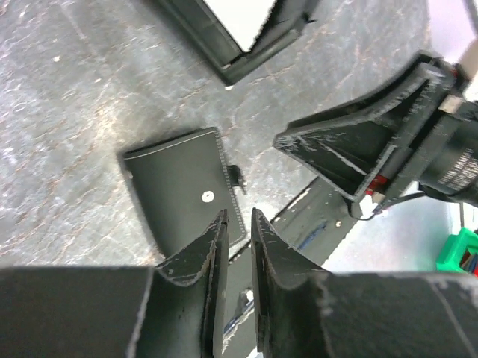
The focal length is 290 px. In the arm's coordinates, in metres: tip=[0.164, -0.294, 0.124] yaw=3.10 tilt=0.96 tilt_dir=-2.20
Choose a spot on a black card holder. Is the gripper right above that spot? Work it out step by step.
Black card holder: at (180, 177)
Spot straight below the gripper: (161, 193)
Gap right in the image ≈ 0.014 m
Gap up in the image ≈ 0.013 m
Image right, in the arm's axes = (cos(yaw), sin(yaw)) = (cos(3.10), sin(3.10)) = (-0.999, 0.042)
Image up, in the arm's axes = (-sin(yaw), cos(yaw)) = (-0.042, -0.999)
Move = gap right · image right + gap up · image up = 0.014 · (-0.999, 0.042) + 0.013 · (-0.042, -0.999) = (-0.015, -0.012) m
Goal = tip + move = (0.164, -0.294) + (-0.015, -0.012) = (0.149, -0.306) m
Distance to move = √((-0.015)² + (-0.012)²) = 0.019 m
Lined up (within 0.02 m)? 0.019 < 0.02, so yes
